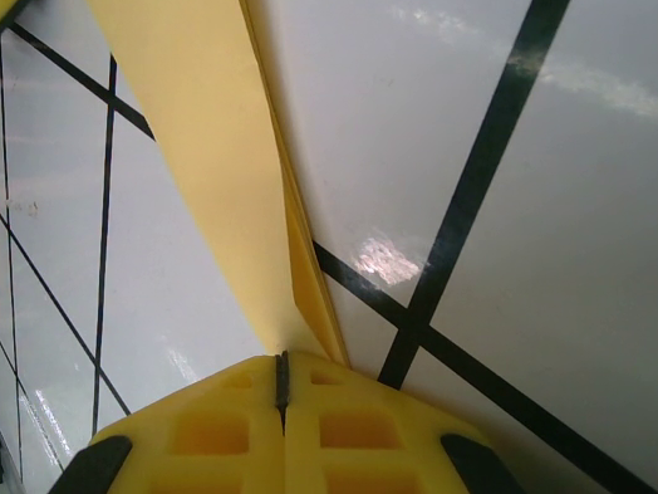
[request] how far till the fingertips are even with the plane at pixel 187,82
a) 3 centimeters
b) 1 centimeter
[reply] a
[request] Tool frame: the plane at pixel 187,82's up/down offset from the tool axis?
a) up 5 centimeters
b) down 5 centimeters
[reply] a
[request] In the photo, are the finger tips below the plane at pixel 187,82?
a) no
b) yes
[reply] b
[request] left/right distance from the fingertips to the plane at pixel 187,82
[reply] left 2 centimeters
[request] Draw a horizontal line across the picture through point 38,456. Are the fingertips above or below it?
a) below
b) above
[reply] b
